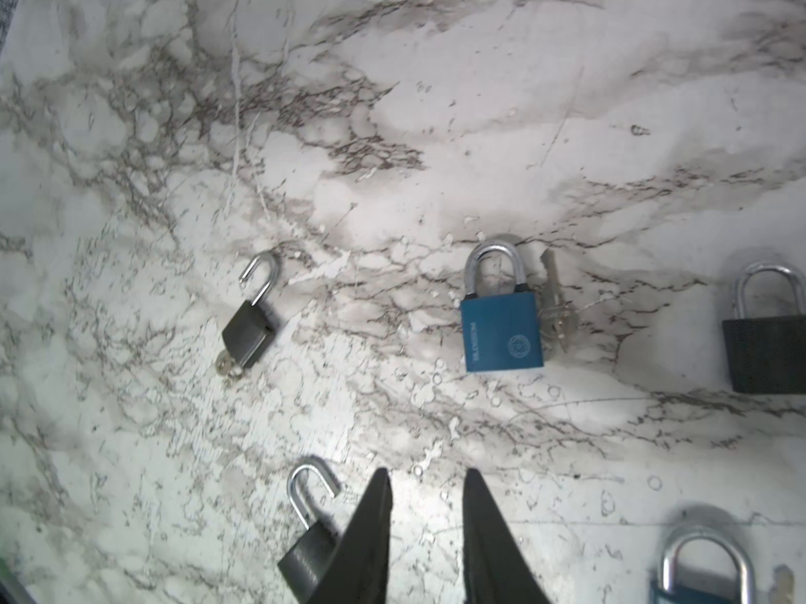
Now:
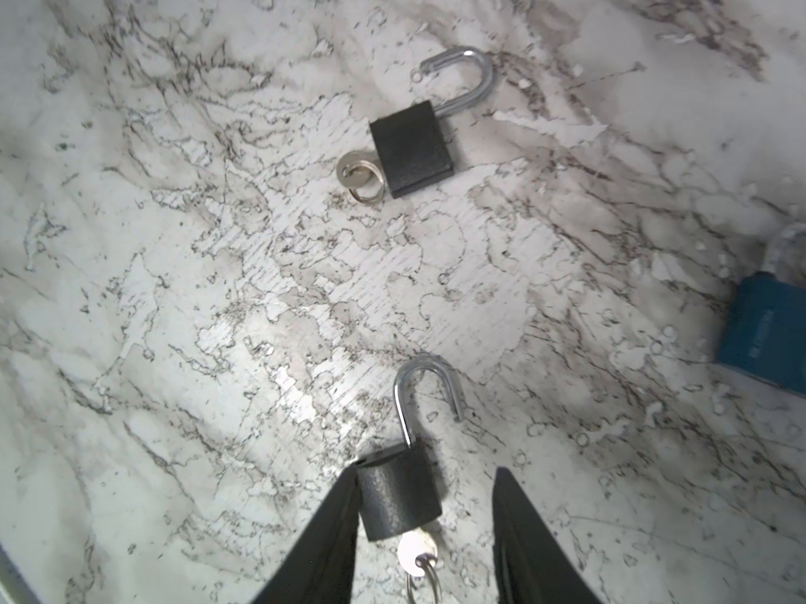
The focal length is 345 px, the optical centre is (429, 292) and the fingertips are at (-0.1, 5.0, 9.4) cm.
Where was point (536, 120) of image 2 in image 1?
[311, 271]
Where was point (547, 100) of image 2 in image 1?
[313, 256]
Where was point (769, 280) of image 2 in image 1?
[470, 300]
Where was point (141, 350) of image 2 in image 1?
[159, 536]
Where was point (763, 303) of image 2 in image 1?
[470, 319]
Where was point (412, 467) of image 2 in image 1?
[315, 543]
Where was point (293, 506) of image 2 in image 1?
out of view
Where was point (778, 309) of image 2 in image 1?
[478, 318]
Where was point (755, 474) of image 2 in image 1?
[543, 438]
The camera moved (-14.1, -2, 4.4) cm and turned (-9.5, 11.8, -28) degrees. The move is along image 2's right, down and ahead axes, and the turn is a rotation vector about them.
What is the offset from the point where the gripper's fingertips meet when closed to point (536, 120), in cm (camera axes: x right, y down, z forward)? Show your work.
In image 1: (311, 271)
Lens distortion: small
Without the rotation = (311, 271) rotated by (9.5, -11.8, 28) degrees = (263, 130)
Parallax in x = 263 - 536 = -273 px
Pixels from centre = 263 - 429 = -166 px
Depth = (focal length × move right - pixels from centre × move ahead) / parallax = (345 × (-14.1) - (-166) × 4.4) / (-273) = (-4864.5 - (-730.4)) / (-273) = -4134.1 / (-273) = 15.1 cm
Right of the camera ≈ 4.7 cm
Down from the camera ≈ -7.1 cm
From the fingertips = (right, down, depth) - fingertips = (4.7, -7.1, 15.1) - (-0.1, 5.0, 9.4) = (4.8, -12.1, 5.7) cm
Between the fingers? no
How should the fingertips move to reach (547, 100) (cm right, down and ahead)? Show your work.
In image 1: (313, 256)
Lens distortion: small
Without the rotation = (313, 256) rotated by (9.5, -11.8, 28) degrees = (273, 116)
Parallax in x = 273 - 547 = -274 px
Pixels from centre = 273 - 429 = -156 px
Depth = (focal length × move right - pixels from centre × move ahead) / parallax = (345 × (-14.1) - (-156) × 4.4) / (-274) = (-4864.5 - (-686.4)) / (-274) = -4178.1 / (-274) = 15.2 cm
Right of the camera ≈ 5.2 cm
Down from the camera ≈ -8.0 cm
From the fingertips = (right, down, depth) - fingertips = (5.2, -8.0, 15.2) - (-0.1, 5.0, 9.4) = (5.3, -13.0, 5.8) cm
Between the fingers? no
